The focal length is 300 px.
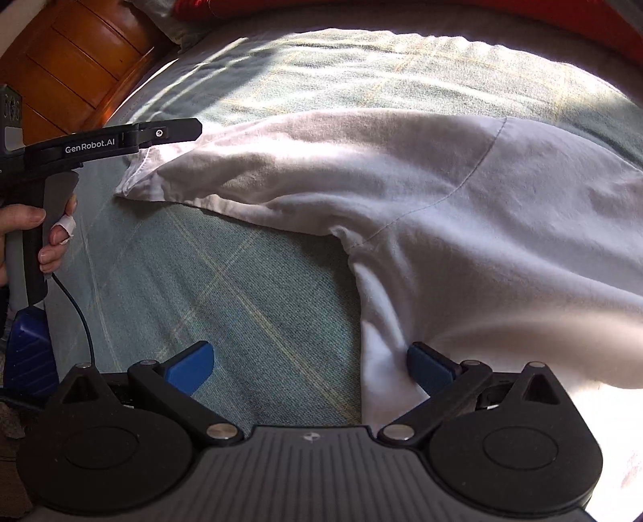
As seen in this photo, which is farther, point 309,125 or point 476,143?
point 309,125

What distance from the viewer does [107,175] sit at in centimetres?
42.4

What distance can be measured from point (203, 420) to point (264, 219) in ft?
0.574

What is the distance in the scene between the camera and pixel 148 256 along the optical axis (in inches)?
10.49

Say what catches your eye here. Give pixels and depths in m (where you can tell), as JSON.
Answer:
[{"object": "white shirt", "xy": [502, 209], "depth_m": 0.147}, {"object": "wooden headboard", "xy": [72, 68]}]

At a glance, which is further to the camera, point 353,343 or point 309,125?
point 309,125

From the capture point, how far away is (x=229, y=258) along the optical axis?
21.7cm

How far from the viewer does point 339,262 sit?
17.9cm

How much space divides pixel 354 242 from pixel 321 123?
128 mm

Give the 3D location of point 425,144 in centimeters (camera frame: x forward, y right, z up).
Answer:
(18.4, 7.9, 9.3)

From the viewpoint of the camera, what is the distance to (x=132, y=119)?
506 millimetres

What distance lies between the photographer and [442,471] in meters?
0.041

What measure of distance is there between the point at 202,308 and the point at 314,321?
0.092m

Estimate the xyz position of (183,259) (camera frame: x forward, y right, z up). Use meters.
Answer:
(0.240, -0.110, 0.015)

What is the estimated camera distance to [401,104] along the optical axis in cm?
21.0

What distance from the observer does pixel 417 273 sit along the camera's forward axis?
15.3 centimetres

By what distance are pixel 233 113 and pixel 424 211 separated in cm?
26.3
